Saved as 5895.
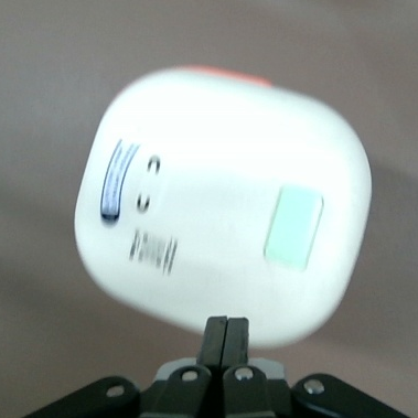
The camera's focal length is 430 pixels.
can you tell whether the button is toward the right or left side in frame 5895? Right
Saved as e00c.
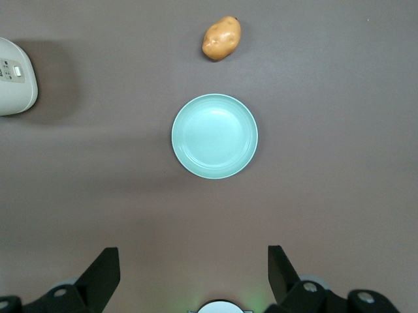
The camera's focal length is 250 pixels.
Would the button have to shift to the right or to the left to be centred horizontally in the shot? Right
